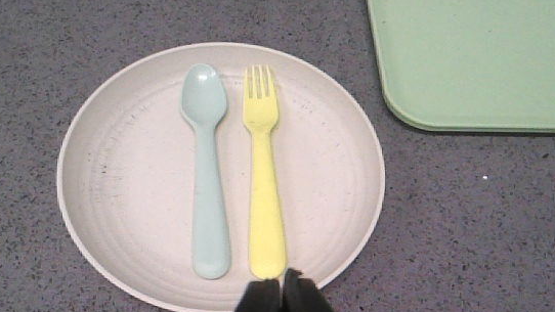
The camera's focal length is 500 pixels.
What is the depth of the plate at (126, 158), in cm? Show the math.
Actual size ~ 19.8 cm
Edge pixels: (65, 222), (373, 129)
Apparent size = sqrt((373 - 65)**2 + (222 - 129)**2) = 322 px
Depth = focal length * actual size / apparent size = 500 * 19.8 / 322 = 30.7 cm
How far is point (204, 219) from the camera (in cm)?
31.1
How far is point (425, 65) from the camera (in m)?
0.401
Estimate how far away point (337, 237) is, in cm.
31.7
